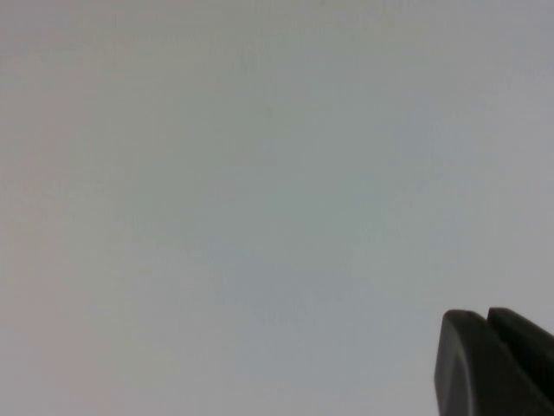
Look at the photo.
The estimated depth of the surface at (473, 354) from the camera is 89 mm.
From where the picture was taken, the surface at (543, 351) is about 90 mm away.
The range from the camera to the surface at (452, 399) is 101 mm.
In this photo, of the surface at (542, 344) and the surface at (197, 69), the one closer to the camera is the surface at (542, 344).
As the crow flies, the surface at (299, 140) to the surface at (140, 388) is 213 mm.
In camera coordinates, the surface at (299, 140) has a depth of 377 mm.
